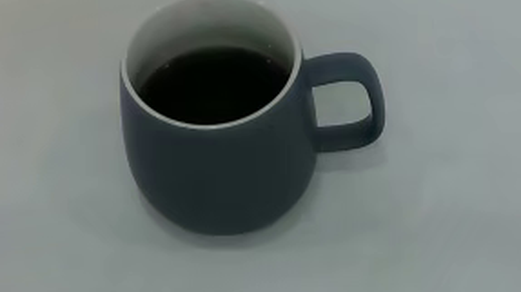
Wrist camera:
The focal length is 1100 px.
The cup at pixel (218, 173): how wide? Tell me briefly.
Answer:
4.1 in
